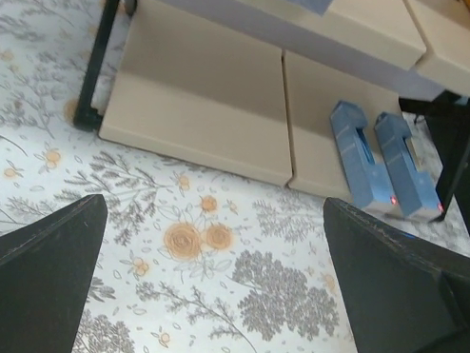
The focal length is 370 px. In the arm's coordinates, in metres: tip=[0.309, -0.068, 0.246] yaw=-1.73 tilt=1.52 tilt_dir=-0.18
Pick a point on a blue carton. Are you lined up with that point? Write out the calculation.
Blue carton: at (413, 185)
Where the gripper would land, going straight down: (107, 325)
Gap right in the picture ≈ 0.346 m
Gap up in the picture ≈ 0.190 m
Picture right, in the arm's axes = (cos(yaw), sin(yaw)) = (cos(-1.73), sin(-1.73)) = (-0.159, -0.987)
Picture up, in the arm's axes = (-sin(yaw), cos(yaw)) = (0.987, -0.159)
Move = gap right * picture right + gap up * picture up = 0.346 * (-0.159, -0.987) + 0.190 * (0.987, -0.159) = (0.133, -0.372) m
Goal = tip + move = (0.309, -0.068) + (0.133, -0.372) = (0.442, -0.440) m
Length of the move = sqrt(0.133^2 + (-0.372)^2) = 0.395 m
Lined up (within 0.02 m)? 0.395 >= 0.02, so no
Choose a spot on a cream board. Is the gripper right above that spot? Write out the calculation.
Cream board: at (198, 94)
Where the gripper would land, going straight down: (107, 325)
Gap right in the picture ≈ 0.056 m
Gap up in the picture ≈ 0.267 m
Picture right, in the arm's axes = (cos(yaw), sin(yaw)) = (cos(-1.73), sin(-1.73)) = (-0.159, -0.987)
Picture up, in the arm's axes = (-sin(yaw), cos(yaw)) = (0.987, -0.159)
Move = gap right * picture right + gap up * picture up = 0.056 * (-0.159, -0.987) + 0.267 * (0.987, -0.159) = (0.255, -0.098) m
Goal = tip + move = (0.309, -0.068) + (0.255, -0.098) = (0.564, -0.166) m
Length of the move = sqrt(0.255^2 + (-0.098)^2) = 0.273 m
Lined up (within 0.02 m)? 0.273 >= 0.02, so no
